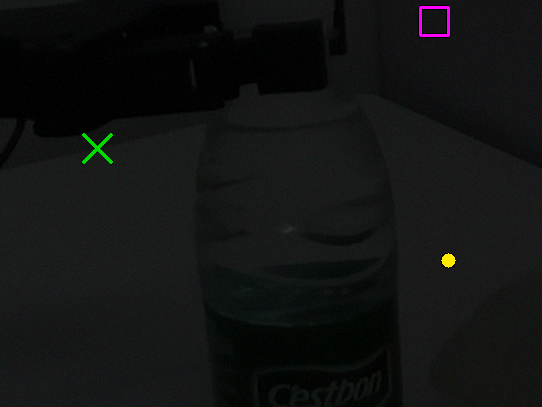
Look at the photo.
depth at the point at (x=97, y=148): 30 inches
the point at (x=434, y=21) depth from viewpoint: 32 inches
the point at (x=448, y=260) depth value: 23 inches
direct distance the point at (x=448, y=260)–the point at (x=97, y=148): 11 inches
